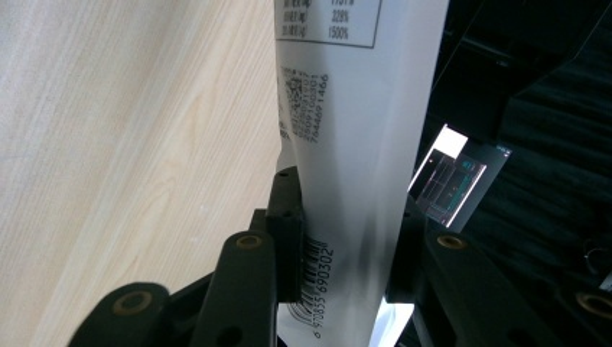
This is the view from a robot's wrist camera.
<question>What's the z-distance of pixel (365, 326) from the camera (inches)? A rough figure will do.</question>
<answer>Maybe 3 in.</answer>
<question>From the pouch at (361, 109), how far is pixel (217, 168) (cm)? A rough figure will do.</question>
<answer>Estimated: 28 cm.</answer>
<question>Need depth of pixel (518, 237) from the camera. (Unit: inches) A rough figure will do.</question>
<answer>Depth: 69 in.</answer>
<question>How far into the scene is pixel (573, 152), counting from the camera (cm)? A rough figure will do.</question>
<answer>Maybe 163 cm.</answer>
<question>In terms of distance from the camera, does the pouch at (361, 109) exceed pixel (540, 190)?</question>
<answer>Nope.</answer>
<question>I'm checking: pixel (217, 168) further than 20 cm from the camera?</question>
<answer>Yep.</answer>
